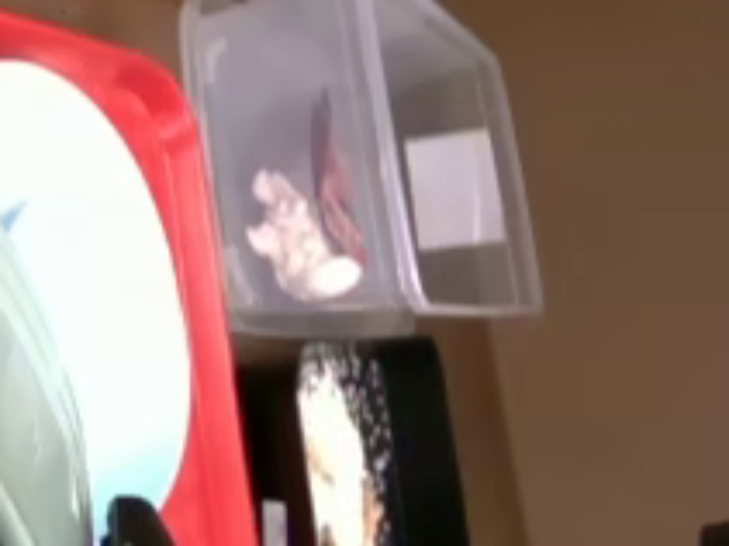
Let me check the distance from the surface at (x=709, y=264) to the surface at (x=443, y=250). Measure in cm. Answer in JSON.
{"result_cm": 31}

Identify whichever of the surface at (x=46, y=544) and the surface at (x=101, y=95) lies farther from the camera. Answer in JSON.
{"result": "surface at (x=101, y=95)"}

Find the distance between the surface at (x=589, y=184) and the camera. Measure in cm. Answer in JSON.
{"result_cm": 108}

